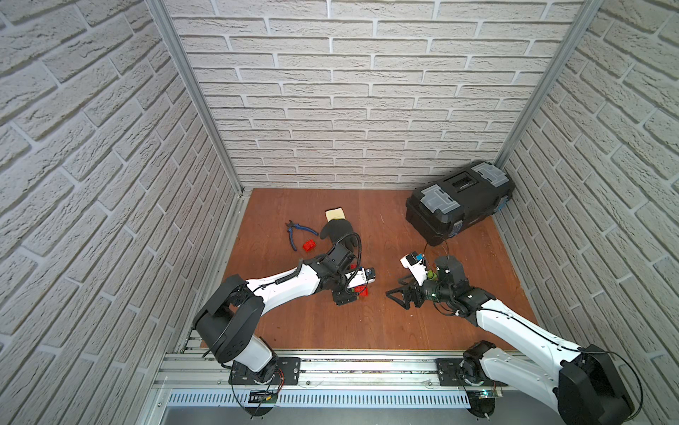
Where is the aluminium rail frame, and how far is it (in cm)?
(329, 381), 74.5 cm
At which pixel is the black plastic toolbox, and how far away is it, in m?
(440, 209), 0.927 m
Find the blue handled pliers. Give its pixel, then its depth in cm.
(291, 226), 107.5 cm
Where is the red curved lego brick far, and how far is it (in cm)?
(310, 244), 101.8 cm
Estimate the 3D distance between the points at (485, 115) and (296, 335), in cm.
104.7
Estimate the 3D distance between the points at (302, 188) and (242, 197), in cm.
29.1
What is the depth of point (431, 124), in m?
1.014
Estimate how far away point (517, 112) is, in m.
0.970
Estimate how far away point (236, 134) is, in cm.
104.6
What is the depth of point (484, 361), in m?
0.630
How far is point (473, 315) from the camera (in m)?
0.594
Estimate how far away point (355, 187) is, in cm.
124.7
